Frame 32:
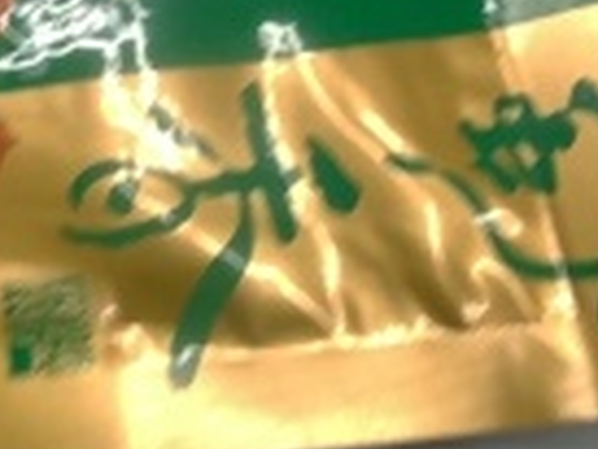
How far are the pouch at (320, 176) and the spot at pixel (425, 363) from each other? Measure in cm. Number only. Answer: 3.0
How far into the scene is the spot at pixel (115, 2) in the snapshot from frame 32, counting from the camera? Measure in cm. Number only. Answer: 14.8
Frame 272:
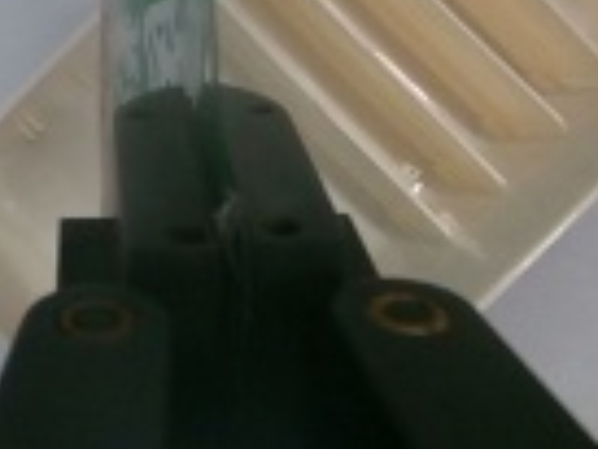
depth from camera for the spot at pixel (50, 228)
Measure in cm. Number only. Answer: 35.8
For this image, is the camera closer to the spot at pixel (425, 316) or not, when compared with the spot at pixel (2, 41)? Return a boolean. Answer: True
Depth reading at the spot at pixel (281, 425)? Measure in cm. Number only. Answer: 8.7
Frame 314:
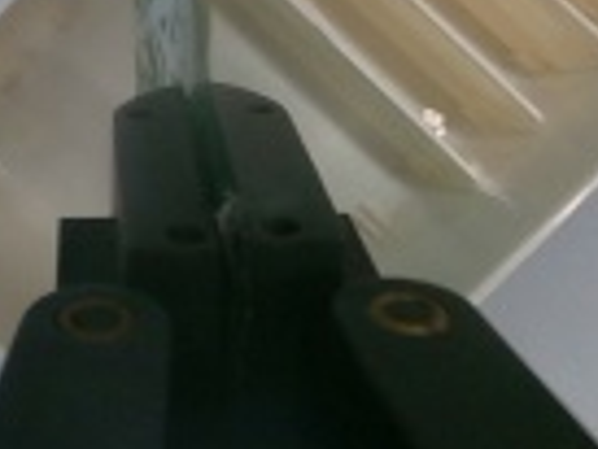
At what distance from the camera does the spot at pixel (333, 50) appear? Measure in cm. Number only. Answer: 31.0
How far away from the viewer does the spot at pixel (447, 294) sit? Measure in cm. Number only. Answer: 8.1
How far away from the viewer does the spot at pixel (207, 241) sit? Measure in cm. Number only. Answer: 8.7
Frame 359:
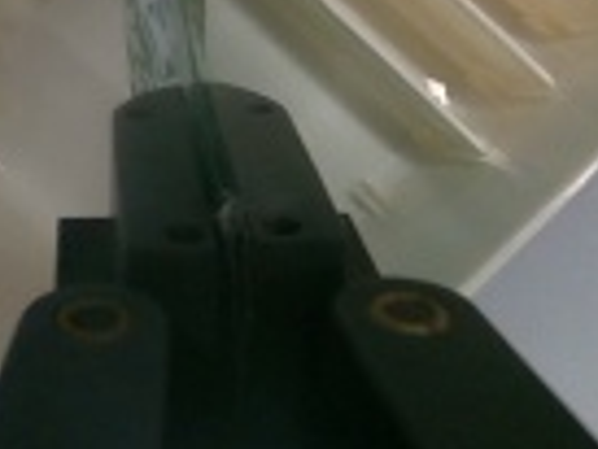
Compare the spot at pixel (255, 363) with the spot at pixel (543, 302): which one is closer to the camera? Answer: spot at pixel (255, 363)
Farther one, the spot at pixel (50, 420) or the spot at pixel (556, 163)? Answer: spot at pixel (556, 163)
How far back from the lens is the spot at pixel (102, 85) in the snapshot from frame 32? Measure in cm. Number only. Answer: 14.5
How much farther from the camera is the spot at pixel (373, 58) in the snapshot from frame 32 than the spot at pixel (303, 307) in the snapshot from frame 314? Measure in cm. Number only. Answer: 6.2
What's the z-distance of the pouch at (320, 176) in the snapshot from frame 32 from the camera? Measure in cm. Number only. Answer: 14.4
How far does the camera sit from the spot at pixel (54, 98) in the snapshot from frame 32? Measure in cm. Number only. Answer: 14.4
